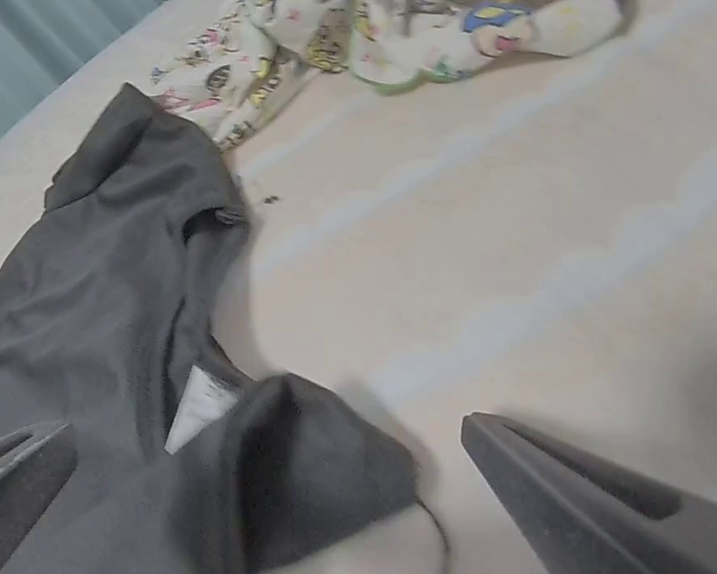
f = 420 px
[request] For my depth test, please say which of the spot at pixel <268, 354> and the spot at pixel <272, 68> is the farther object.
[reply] the spot at pixel <272, 68>
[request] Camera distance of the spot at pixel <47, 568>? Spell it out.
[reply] five inches
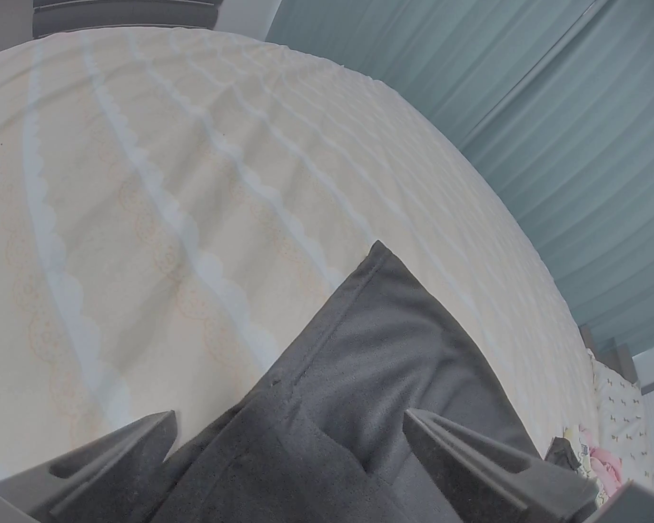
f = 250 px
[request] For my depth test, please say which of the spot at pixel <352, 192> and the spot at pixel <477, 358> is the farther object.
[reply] the spot at pixel <352, 192>
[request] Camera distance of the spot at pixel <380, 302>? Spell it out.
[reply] seven inches
